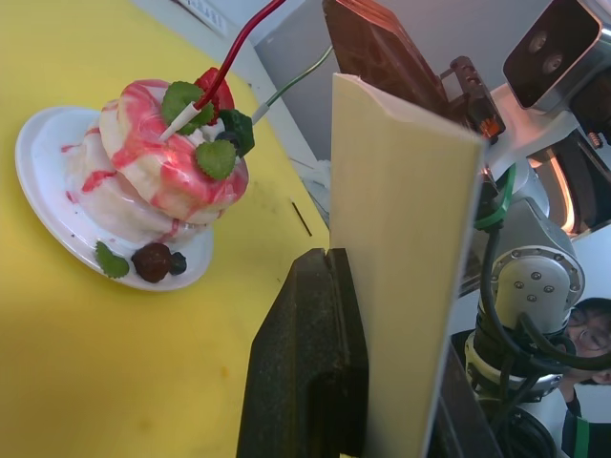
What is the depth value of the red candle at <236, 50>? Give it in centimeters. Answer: Estimated at 15.5 centimetres.
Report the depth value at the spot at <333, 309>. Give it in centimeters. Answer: 6.4 centimetres, roughly.
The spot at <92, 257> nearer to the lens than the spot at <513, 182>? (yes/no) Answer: Yes
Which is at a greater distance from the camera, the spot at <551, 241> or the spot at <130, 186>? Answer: The spot at <551, 241>, it's more distant.
